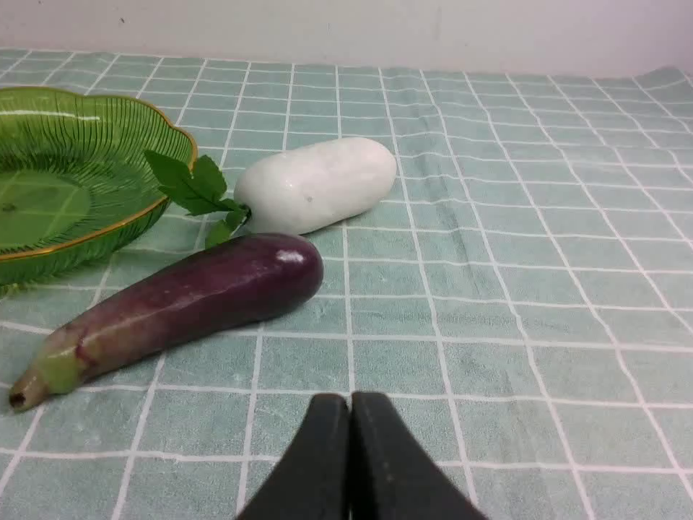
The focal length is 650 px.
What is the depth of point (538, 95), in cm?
68.5
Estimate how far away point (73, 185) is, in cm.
47.3
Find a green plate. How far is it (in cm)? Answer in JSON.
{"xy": [5, 185], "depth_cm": 46.8}
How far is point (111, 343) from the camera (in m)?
0.305
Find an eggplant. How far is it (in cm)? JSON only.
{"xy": [248, 279], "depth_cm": 33.4}
